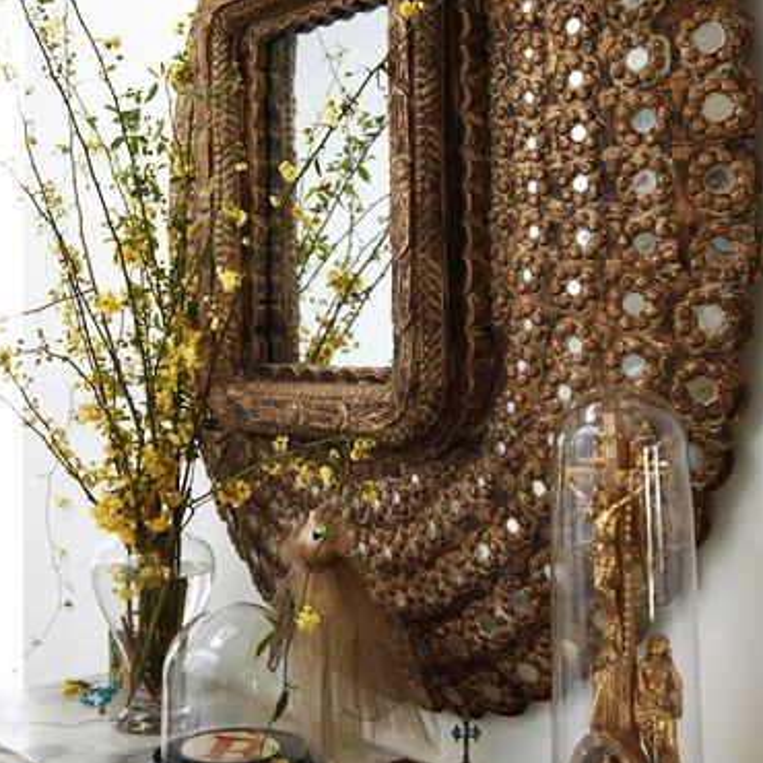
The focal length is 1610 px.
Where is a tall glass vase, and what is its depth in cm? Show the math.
Location: (149, 615)
Edge pixels: (130, 733), (161, 545)
Size in the image = sqrt((161 - 130)^2 + (733 - 545)^2) = 191 px
Physical size: about 24.9 cm
Depth = focal length * physical size / size in the image = 1610 * 24.9 / 191 = 209.9 cm
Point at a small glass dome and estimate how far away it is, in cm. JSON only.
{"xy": [625, 671], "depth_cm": 148.4}
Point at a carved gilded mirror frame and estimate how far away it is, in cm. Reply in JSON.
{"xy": [528, 128], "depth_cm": 177.2}
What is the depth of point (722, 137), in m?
1.59
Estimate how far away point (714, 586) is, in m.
1.66
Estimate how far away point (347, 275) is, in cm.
200.0
